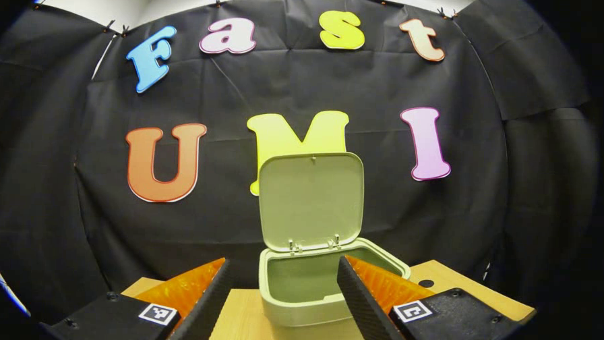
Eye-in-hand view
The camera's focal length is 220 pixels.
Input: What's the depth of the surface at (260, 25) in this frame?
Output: 69.6 cm
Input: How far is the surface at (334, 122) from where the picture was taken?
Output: 70.3 cm
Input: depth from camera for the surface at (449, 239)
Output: 67.1 cm
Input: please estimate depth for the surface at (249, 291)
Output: 57.9 cm
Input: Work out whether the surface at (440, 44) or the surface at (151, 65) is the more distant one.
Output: the surface at (440, 44)
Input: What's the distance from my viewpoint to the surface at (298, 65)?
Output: 70.6 cm
